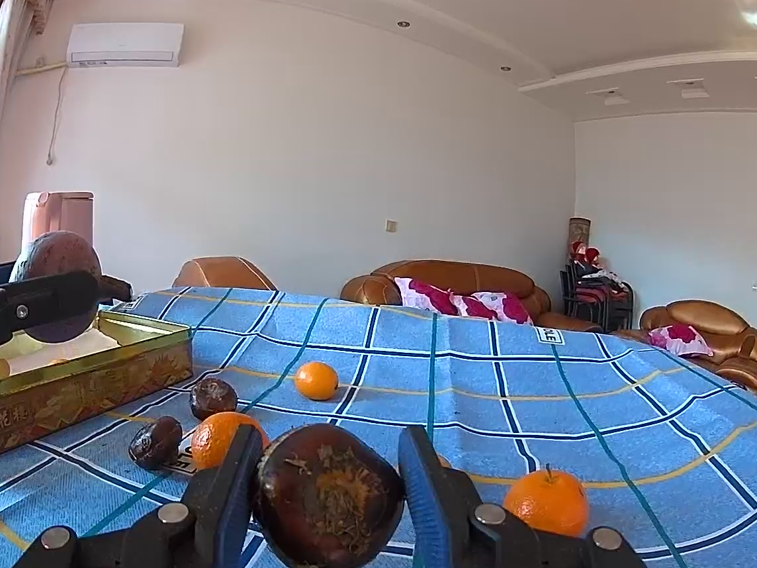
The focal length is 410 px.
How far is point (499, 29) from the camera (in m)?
2.45
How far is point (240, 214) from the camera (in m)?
2.61
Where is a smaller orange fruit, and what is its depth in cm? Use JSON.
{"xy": [317, 380], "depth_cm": 37.0}
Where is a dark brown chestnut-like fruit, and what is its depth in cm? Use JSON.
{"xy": [328, 500], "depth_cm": 9.3}
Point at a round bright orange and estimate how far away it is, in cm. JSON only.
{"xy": [548, 500], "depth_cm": 16.6}
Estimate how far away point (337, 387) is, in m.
0.38
